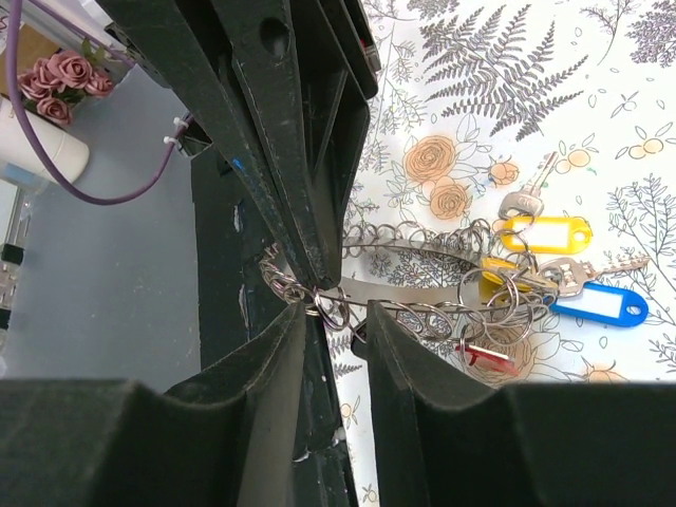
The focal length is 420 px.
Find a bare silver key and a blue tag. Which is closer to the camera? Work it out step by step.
Bare silver key: at (524, 201), depth ≈ 26.0 cm
Blue tag: at (599, 303), depth ≈ 21.8 cm
Comparison: 21.8 < 26.0
Closer: blue tag
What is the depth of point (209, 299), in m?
0.380
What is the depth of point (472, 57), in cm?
32.0
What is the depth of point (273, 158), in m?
0.129
